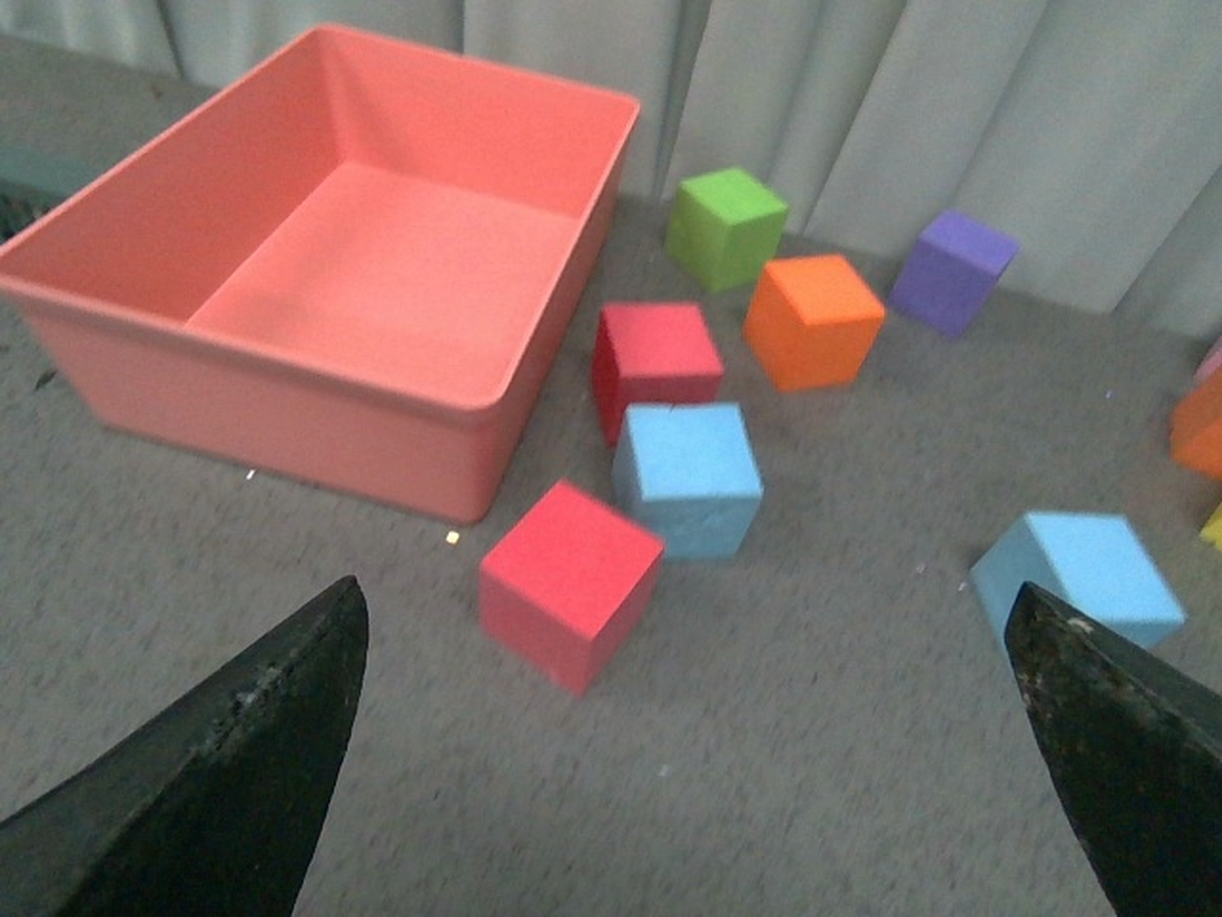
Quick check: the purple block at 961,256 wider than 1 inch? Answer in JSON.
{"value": true}

